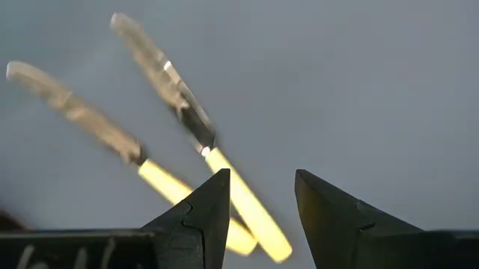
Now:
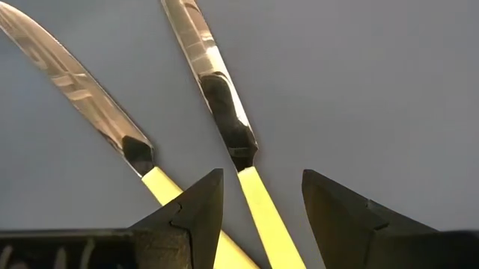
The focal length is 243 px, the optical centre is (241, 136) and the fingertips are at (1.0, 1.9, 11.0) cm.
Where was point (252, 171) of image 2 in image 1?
[216, 150]
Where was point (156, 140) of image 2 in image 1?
[142, 139]
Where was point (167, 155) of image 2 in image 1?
[152, 149]
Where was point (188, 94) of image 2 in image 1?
[157, 103]
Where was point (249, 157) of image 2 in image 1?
[212, 141]
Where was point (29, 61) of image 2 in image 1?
[34, 94]
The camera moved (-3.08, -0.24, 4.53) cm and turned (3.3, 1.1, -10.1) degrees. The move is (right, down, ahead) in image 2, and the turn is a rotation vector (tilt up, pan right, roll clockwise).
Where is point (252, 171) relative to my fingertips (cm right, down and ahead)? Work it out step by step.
Match in image 1: (216, 150)
Lens distortion: small
Without the rotation = (216, 150) rotated by (-3.3, -1.1, 10.1) degrees = (208, 159)
Disparity in x = 208 - 252 = -44 px
Pixels from centre = 208 - 241 = -33 px
Depth = (focal length * move right - pixels from centre * move ahead) / disparity = (243 * (-3.08) - (-33) * 4.53) / (-44) = (-748.44 - (-149.49)) / (-44) = -598.95 / (-44) = 13.6 cm
Right of the camera = (x - centre x) * depth / focal length = (252 - 241) * 13.6 / 243 = 0.6 cm
Down from the camera = (y - centre y) * depth / focal length = (171 - 136) * 13.6 / 243 = 2.0 cm
Offset = (right, down, depth) - fingertips = (0.6, 2.0, 13.6) - (1.0, 1.9, 11.0) = (-0.4, 0.1, 2.6) cm
Between the fingers? no
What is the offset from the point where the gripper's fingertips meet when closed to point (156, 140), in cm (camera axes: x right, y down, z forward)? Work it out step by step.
Match in image 1: (142, 139)
Lens distortion: small
Without the rotation = (142, 139) rotated by (-3.3, -1.1, 10.1) degrees = (136, 135)
Disparity in x = 136 - 156 = -20 px
Pixels from centre = 136 - 241 = -105 px
Depth = (focal length * move right - pixels from centre * move ahead) / disparity = (243 * (-3.08) - (-105) * 4.53) / (-20) = (-748.44 - (-475.65)) / (-20) = -272.79 / (-20) = 13.6 cm
Right of the camera = (x - centre x) * depth / focal length = (156 - 241) * 13.6 / 243 = -4.8 cm
Down from the camera = (y - centre y) * depth / focal length = (140 - 136) * 13.6 / 243 = 0.2 cm
Offset = (right, down, depth) - fingertips = (-4.8, 0.2, 13.6) - (1.0, 1.9, 11.0) = (-5.8, -1.7, 2.6) cm
Between the fingers? no
